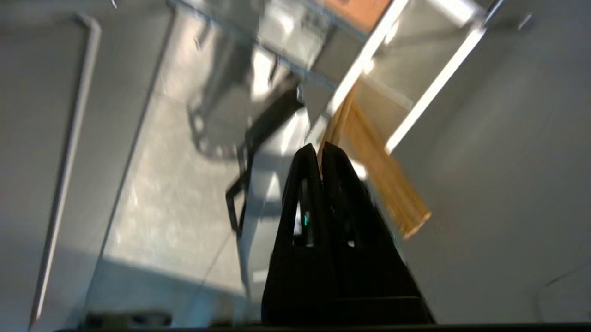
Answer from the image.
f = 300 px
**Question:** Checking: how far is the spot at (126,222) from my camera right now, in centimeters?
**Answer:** 97.2 centimeters

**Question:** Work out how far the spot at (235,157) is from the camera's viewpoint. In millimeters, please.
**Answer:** 894 millimeters

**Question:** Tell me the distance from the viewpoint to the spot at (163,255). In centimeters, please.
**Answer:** 106.0 centimeters

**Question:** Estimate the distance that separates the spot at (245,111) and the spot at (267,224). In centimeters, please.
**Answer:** 31.9 centimeters

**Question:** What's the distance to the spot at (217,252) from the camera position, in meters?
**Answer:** 1.088 meters

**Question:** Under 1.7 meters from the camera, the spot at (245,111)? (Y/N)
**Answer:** Y

